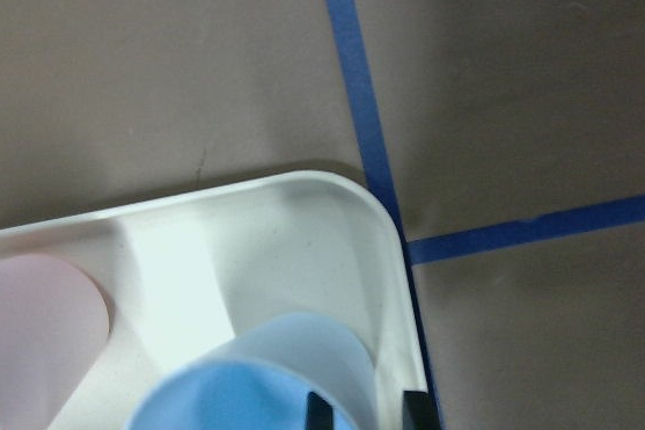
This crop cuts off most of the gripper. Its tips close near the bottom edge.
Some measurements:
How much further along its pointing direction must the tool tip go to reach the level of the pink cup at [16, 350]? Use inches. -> Approximately 0.6 in.
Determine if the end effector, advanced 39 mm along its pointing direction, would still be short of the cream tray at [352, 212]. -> yes
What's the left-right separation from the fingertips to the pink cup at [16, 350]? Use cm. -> Probably 11.5 cm to the left.
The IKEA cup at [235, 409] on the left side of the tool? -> yes
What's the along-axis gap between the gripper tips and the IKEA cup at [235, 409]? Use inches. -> 1.5 in from the fingertips.
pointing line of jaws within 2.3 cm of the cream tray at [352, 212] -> no
